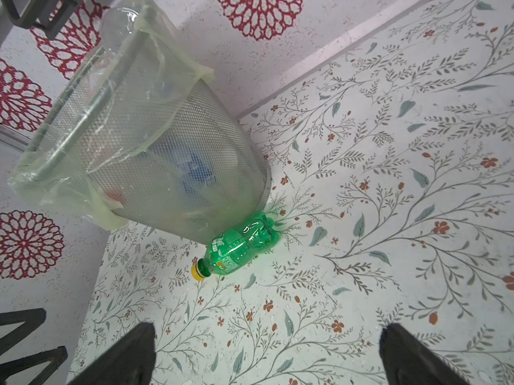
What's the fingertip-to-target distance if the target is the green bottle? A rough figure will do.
11 in.
